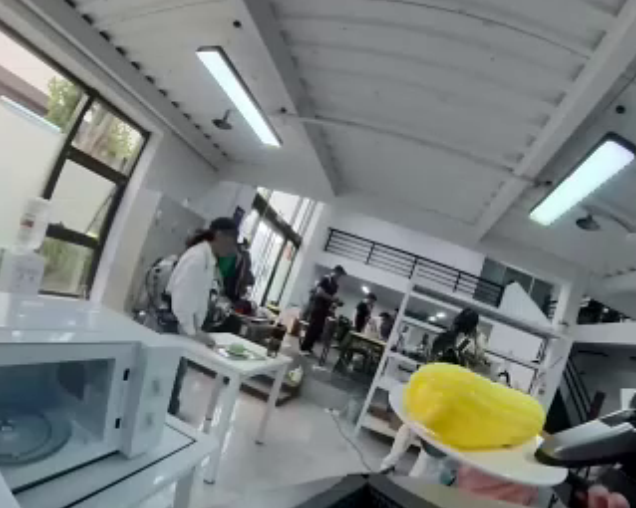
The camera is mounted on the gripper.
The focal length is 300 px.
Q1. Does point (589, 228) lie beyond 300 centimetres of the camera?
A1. no

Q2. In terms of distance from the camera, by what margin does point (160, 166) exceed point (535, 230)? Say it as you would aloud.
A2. seventy-eight centimetres

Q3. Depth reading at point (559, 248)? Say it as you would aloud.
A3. three hundred seventeen centimetres

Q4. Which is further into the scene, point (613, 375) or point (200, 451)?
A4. point (613, 375)

